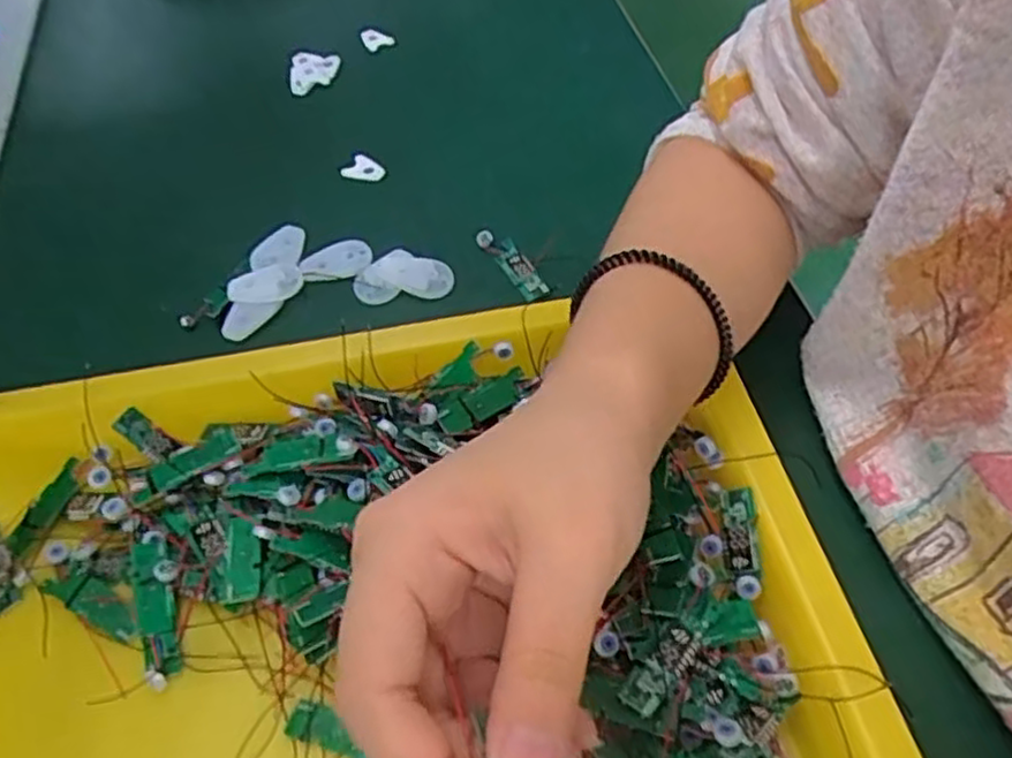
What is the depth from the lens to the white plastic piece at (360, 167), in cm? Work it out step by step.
Edge pixels: (341, 168), (385, 176)
Real size parallel to the image plane ≈ 2.5 cm
Apparent size = √((385 - 341)² + (176 - 168)²) = 45 px
Focal length ≈ 810 px
Depth = focal length × real size / apparent size = 810 × 2.5 / 45 = 45.0 cm
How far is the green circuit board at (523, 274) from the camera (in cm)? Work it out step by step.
Edge pixels: (500, 242), (541, 298)
Real size parallel to the image plane ≈ 3.4 cm
Apparent size = √((541 - 500)² + (298 - 242)²) = 69 px
Depth = focal length × real size / apparent size = 810 × 3.4 / 69 = 39.9 cm
